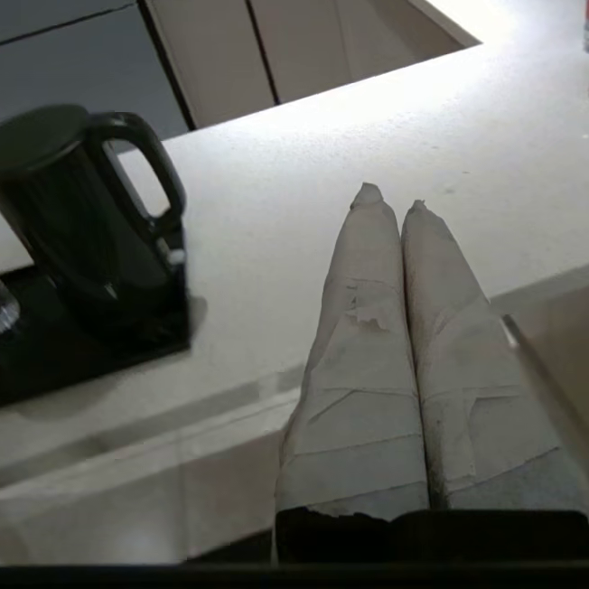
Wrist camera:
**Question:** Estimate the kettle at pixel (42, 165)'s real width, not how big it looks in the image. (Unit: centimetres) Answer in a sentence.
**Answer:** The kettle at pixel (42, 165) has a width of 18.4cm.

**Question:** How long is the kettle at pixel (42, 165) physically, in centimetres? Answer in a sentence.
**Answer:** In the real world, the longest dimension of the kettle at pixel (42, 165) is about 26.2cm.

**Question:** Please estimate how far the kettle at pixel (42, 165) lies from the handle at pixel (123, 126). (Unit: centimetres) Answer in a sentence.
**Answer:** distance from the kettle at pixel (42, 165) to the handle at pixel (123, 126) is roughly 8.5cm

